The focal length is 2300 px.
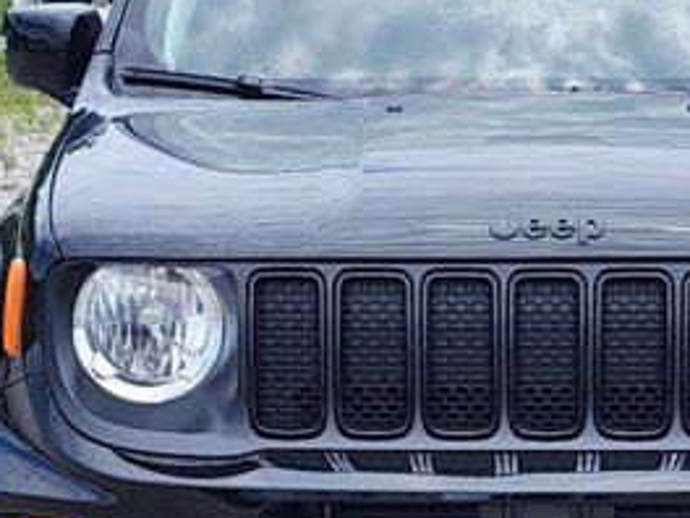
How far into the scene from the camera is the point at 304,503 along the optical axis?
3150 millimetres

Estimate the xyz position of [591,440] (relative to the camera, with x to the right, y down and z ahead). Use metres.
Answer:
(0.34, 0.25, 3.17)

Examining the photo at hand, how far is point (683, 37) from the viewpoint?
427 centimetres

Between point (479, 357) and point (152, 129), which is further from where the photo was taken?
point (152, 129)

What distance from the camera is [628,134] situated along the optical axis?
3691 millimetres

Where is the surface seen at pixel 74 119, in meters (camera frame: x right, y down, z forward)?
(-0.47, -0.24, 4.09)

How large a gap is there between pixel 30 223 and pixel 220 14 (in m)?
1.10

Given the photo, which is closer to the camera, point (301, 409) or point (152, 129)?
point (301, 409)

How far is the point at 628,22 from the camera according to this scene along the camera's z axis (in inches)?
170

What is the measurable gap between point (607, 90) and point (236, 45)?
0.72 m

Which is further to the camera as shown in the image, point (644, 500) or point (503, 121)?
point (503, 121)

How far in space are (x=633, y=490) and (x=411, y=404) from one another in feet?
1.09

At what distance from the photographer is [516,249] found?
320cm

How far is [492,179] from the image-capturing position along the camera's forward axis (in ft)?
11.2

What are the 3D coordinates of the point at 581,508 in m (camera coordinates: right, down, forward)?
(0.32, 0.34, 3.13)

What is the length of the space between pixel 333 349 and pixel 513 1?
4.50ft

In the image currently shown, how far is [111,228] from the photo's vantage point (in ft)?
10.9

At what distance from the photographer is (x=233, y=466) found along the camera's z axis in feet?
10.4

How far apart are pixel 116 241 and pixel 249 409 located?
31cm

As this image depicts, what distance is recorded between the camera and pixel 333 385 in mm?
3195

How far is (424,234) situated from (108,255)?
448mm
